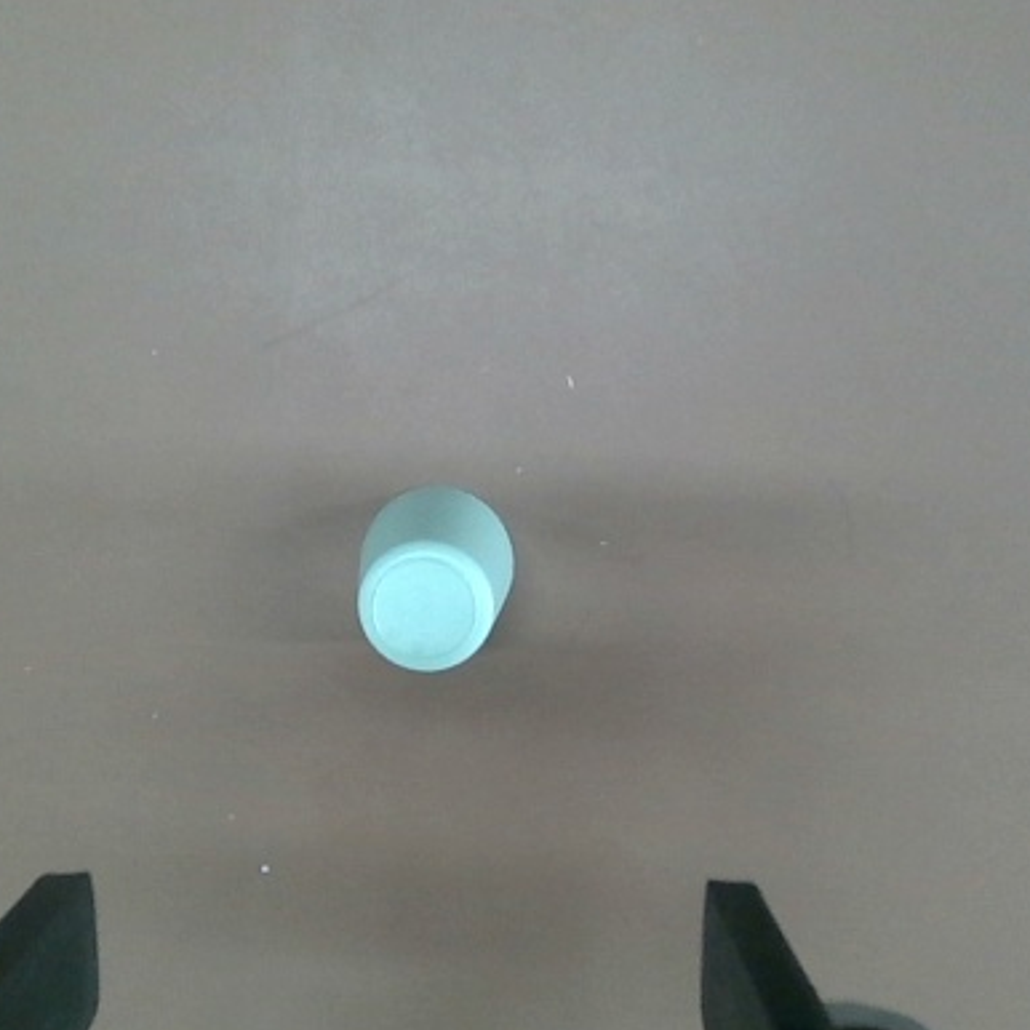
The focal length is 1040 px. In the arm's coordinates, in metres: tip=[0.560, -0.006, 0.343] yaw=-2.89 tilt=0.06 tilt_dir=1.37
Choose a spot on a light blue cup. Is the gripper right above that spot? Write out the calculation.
Light blue cup: pixel (438, 553)
Where the gripper would land: (463, 567)
Gap right in the picture ≈ -0.010 m
Gap up in the picture ≈ 0.006 m
Picture right, in the arm's axes = (cos(yaw), sin(yaw)) = (cos(-2.89), sin(-2.89)) = (-0.969, -0.249)
Picture up, in the arm's axes = (-sin(yaw), cos(yaw)) = (0.249, -0.969)
Move = gap right × picture right + gap up × picture up = -0.010 × (-0.969, -0.249) + 0.006 × (0.249, -0.969) = (0.011, -0.003) m
Target = tip + move = (0.560, -0.006) + (0.011, -0.003) = (0.571, -0.009) m
Length of the move = √(0.011² + (-0.003)²) = 0.011 m
Lined up (within 0.02 m)? 0.011 < 0.02, so yes
